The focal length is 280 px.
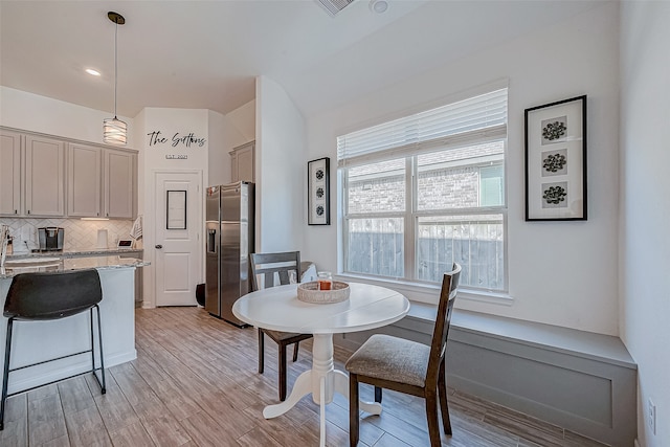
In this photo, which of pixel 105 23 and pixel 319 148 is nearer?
pixel 105 23

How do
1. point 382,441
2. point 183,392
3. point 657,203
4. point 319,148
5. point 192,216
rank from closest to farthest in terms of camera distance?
point 657,203, point 382,441, point 183,392, point 319,148, point 192,216

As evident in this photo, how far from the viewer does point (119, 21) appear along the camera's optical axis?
8.63 feet

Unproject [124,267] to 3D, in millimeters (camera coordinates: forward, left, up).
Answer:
(2402, 1780, -371)

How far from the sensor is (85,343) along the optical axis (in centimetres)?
241

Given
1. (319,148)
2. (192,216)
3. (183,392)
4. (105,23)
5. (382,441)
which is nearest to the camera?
(382,441)

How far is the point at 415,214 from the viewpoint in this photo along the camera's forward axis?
2.93m

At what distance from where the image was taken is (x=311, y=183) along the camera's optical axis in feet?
12.5

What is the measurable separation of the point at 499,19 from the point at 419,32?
0.63 meters

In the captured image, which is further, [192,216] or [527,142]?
[192,216]

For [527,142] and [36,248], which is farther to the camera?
[36,248]

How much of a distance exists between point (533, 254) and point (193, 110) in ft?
16.0

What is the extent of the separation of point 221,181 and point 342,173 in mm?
2310

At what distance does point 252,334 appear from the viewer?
10.8 feet

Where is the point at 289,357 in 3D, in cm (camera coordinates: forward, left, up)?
(268, 43, -126)

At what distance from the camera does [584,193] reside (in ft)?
6.45

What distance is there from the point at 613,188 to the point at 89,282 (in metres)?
3.72

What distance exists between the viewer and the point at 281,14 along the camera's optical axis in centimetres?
254

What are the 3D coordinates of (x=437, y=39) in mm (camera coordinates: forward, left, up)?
(2523, -905, 1633)

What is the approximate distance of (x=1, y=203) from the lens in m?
3.58

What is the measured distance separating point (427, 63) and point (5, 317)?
13.0 feet

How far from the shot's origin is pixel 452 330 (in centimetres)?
216

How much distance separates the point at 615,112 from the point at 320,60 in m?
2.62
